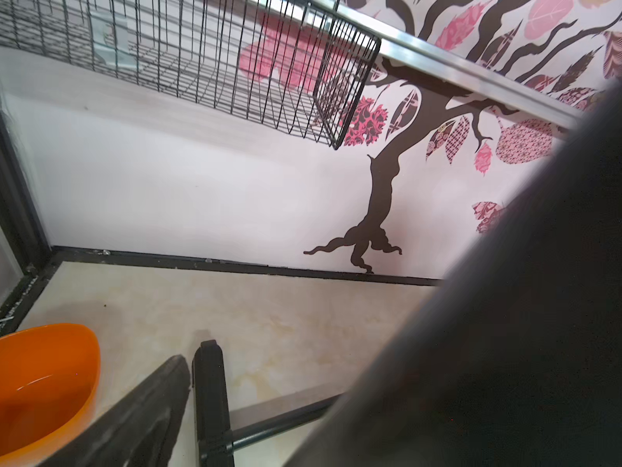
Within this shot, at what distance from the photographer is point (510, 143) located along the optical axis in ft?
1.71

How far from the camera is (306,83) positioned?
14.77 inches

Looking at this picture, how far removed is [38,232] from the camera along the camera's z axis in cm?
40.9

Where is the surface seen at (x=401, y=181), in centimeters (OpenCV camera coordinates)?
(18.5, -10.0, 53.1)

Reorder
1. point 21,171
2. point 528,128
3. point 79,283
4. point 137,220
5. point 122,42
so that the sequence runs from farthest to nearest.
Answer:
point 528,128
point 137,220
point 79,283
point 21,171
point 122,42

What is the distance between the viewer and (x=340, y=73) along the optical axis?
362mm

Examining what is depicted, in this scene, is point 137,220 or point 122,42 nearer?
point 122,42

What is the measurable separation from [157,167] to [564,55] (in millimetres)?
682

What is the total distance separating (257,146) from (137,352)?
33.0cm

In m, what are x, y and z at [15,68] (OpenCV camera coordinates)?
(-0.351, -0.183, 0.301)

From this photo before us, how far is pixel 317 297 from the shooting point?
532mm

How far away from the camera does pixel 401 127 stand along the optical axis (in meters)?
0.45

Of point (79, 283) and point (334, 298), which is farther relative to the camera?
point (334, 298)

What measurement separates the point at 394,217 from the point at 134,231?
0.52m

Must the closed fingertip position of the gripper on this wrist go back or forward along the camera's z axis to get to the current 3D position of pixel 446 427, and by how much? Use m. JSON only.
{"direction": "back", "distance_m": 0.042}

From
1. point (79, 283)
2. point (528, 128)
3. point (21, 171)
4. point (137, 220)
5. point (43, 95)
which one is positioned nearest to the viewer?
point (43, 95)

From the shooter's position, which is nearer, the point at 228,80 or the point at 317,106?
the point at 228,80

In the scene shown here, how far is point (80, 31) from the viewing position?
281mm

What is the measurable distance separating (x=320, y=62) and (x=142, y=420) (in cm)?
39.9

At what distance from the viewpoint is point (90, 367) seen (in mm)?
296

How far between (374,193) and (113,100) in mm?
448

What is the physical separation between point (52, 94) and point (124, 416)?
1.422 ft

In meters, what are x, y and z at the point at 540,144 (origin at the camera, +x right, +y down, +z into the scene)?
(0.476, -0.174, 0.534)

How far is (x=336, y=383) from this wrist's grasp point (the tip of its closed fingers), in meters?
0.37

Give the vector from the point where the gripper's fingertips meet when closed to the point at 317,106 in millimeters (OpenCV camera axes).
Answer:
(10, -227, 289)

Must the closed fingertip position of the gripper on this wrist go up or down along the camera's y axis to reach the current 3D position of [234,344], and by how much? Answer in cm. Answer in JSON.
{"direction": "down", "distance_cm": 11.4}

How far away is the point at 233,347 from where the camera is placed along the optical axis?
41.0 cm
